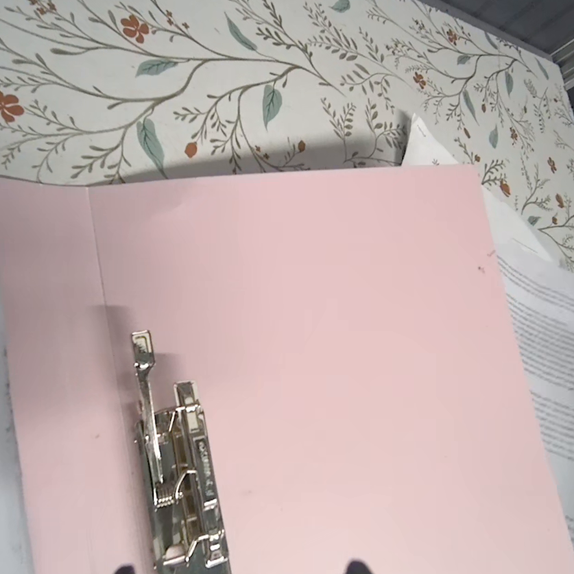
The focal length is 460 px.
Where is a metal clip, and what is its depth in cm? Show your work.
Pixel: (190, 550)
Endpoints: (149, 501), (216, 490)
Size in pixels = √((216 - 149)² + (501 - 490)²) = 68 px
Physical size ≈ 2.9 cm
Distance = focal length × physical size / size in pixels = 460 × 2.9 / 68 = 19.6 cm
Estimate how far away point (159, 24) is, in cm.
26.4
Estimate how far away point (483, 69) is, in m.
0.465
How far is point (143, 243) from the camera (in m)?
0.225
